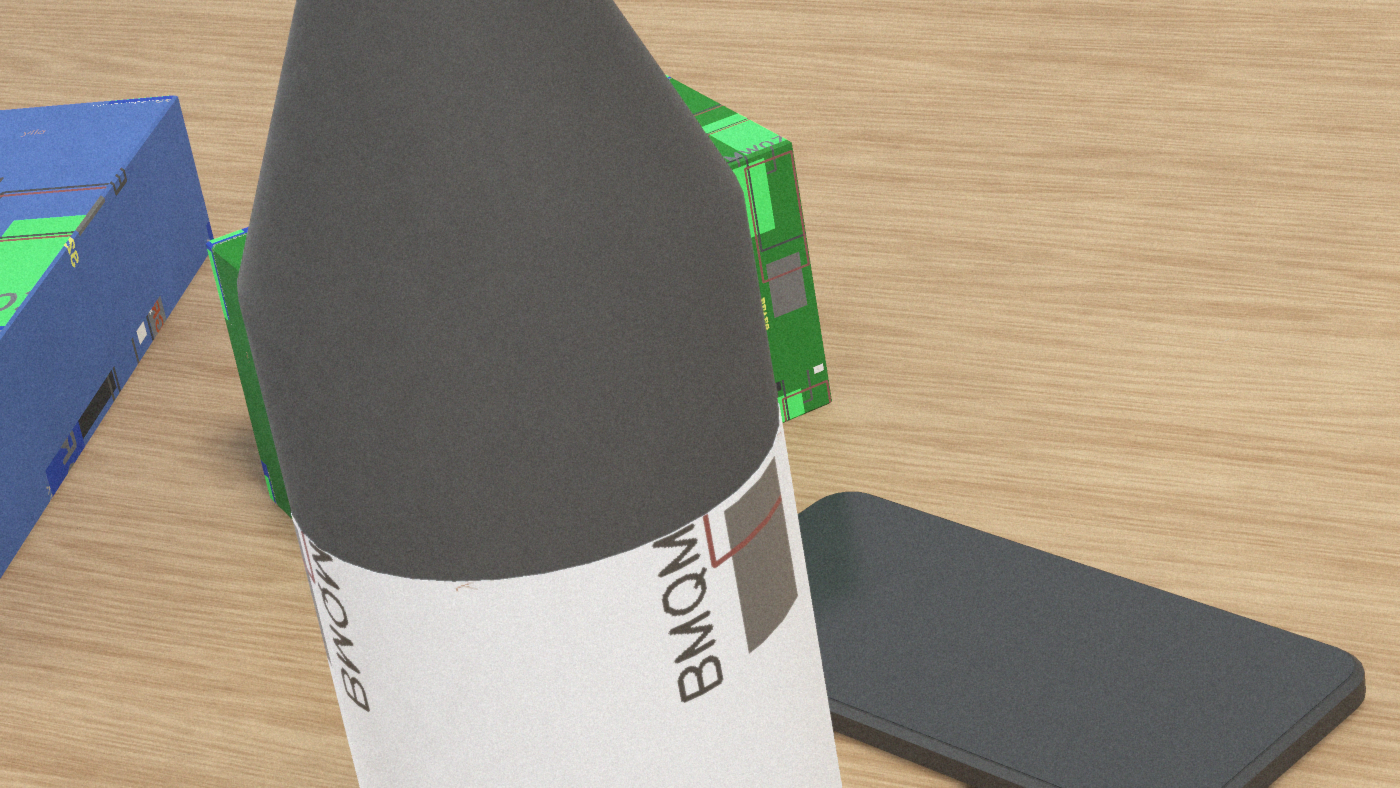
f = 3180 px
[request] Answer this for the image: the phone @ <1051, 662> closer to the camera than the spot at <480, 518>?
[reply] no
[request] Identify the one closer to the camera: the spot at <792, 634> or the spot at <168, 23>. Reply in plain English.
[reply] Of the spot at <792, 634> and the spot at <168, 23>, the one in front from the camera's view is the spot at <792, 634>.
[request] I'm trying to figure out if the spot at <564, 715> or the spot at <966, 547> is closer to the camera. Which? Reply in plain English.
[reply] Comparing how far the spot at <564, 715> and the spot at <966, 547> are from the camera, the nearer is the spot at <564, 715>.
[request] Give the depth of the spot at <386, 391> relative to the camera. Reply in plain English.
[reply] The estimated depth of the spot at <386, 391> from the camera is 441 millimetres.
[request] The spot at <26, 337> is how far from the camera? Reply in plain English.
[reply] The z-distance from the camera to the spot at <26, 337> is 811 millimetres.
